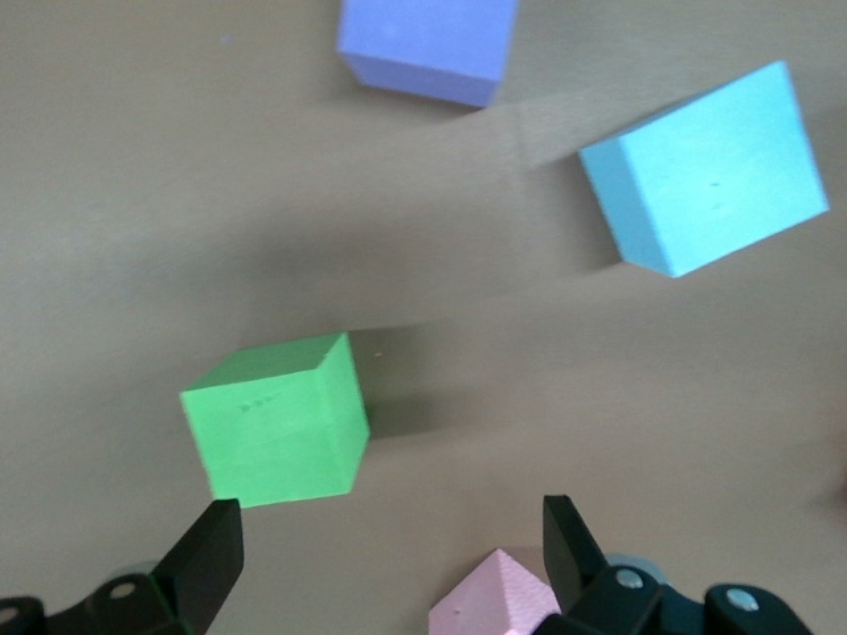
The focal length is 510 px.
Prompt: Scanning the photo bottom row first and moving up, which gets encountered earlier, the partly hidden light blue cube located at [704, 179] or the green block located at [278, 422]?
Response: the green block

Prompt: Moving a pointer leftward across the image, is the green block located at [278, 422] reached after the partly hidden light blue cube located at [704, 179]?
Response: yes

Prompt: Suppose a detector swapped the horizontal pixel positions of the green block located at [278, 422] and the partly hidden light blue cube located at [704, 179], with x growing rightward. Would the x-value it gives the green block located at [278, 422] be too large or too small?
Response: too large

